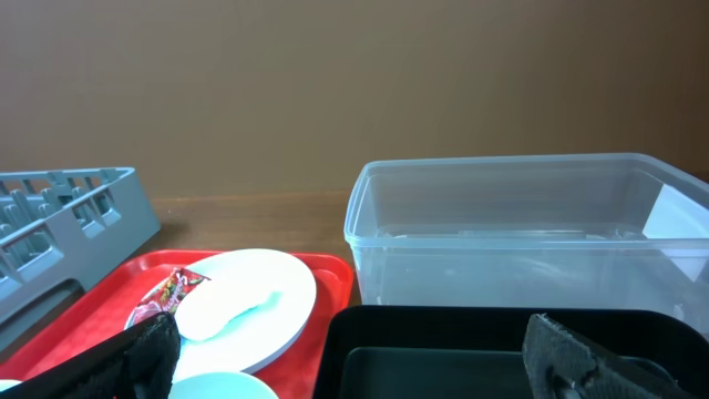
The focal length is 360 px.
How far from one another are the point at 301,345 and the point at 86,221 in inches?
13.10

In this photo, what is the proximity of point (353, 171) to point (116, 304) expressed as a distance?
0.384 meters

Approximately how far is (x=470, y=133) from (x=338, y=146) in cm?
21.4

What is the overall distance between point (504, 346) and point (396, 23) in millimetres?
437

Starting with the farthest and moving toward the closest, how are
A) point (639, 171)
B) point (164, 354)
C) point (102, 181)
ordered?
point (102, 181) → point (639, 171) → point (164, 354)

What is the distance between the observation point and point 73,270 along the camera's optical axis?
414mm

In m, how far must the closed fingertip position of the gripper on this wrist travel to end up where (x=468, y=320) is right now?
0.229

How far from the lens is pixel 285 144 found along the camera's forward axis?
611 millimetres

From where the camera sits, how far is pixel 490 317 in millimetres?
288

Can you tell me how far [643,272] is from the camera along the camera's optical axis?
25.9 centimetres

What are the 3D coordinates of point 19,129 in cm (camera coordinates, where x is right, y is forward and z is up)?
(-60.5, 65.0, 12.7)

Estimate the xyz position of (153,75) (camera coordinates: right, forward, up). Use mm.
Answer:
(-322, 581, 200)

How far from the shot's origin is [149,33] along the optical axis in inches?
21.76

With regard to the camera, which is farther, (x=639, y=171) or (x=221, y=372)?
(x=639, y=171)

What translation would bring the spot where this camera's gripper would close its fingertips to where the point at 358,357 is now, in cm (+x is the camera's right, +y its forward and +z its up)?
(0.6, 21.1, -10.0)

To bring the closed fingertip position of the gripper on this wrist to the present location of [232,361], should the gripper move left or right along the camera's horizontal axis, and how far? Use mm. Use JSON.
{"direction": "left", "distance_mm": 104}

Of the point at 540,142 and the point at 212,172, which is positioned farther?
the point at 212,172

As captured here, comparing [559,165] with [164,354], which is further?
[559,165]

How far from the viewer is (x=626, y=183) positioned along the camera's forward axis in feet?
1.305

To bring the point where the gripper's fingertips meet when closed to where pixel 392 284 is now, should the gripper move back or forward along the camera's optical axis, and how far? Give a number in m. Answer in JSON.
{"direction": "forward", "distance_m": 0.214}

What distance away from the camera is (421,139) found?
58.4 cm

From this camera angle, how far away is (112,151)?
0.651 m

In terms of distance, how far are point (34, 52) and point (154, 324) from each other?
737mm

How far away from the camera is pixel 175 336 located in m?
0.094

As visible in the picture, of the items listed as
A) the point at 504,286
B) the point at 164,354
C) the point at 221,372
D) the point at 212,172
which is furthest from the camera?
the point at 212,172

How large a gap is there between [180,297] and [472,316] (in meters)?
0.293

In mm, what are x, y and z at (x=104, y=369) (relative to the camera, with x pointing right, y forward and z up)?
(-46, 67, -32)
